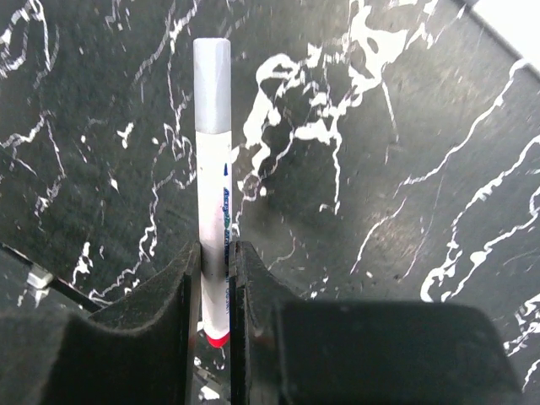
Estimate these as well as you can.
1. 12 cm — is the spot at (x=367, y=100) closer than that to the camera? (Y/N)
N.
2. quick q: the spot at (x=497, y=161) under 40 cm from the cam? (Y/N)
Y.
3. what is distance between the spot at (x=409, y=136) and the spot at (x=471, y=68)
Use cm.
4.0 cm.
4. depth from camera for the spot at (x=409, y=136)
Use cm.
19.4 cm.
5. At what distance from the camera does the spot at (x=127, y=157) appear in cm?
22.3 cm.
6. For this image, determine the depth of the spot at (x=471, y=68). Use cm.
18.0 cm.
